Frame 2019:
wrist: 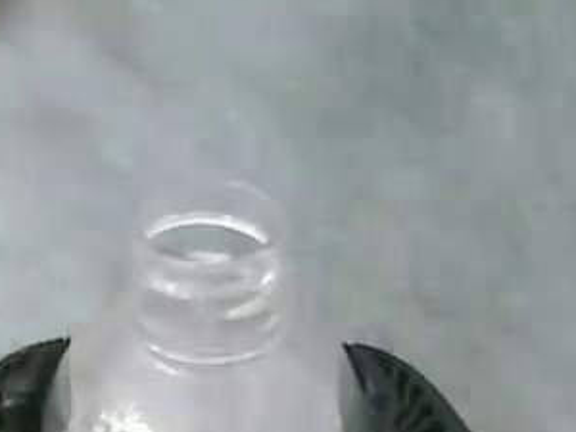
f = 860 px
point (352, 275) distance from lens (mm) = 214
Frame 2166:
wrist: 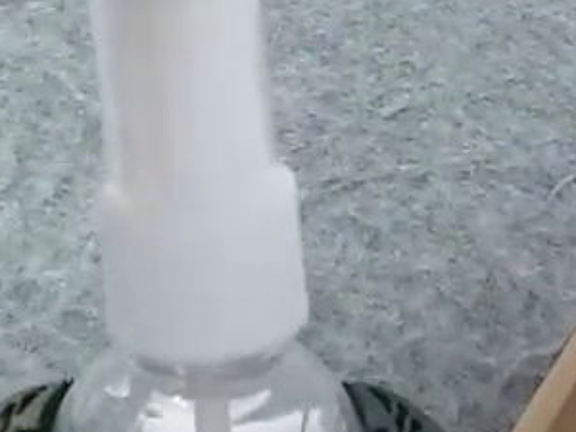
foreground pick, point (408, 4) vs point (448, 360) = point (448, 360)
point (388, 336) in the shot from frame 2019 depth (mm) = 219
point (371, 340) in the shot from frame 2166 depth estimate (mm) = 284
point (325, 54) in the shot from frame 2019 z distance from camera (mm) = 198
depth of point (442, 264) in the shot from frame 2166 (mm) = 308
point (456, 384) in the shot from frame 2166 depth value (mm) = 276
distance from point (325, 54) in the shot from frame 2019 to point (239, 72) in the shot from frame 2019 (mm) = 20
